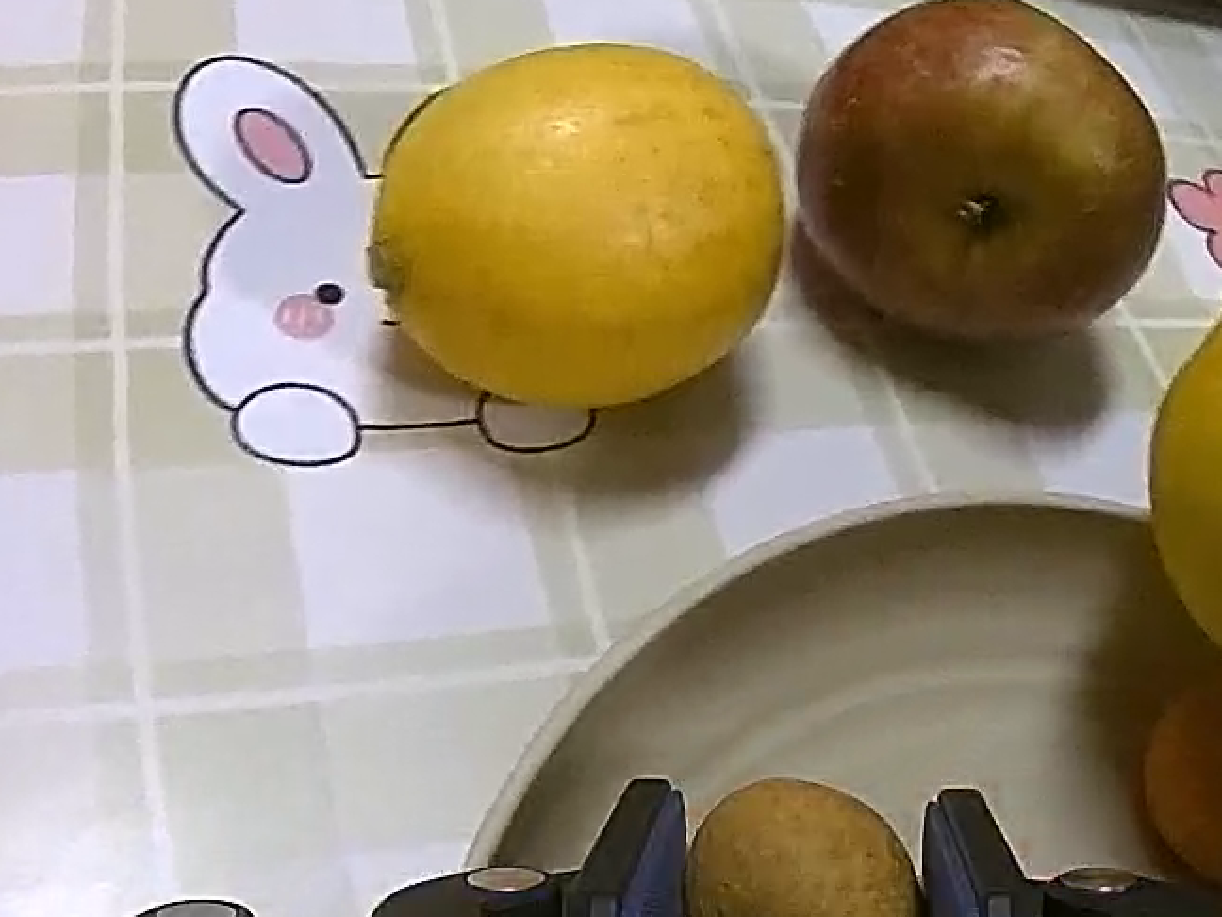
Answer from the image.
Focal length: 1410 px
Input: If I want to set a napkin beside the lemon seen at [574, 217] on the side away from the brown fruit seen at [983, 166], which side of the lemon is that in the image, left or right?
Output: Left.
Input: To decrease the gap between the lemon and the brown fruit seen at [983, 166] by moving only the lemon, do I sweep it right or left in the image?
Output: Right.
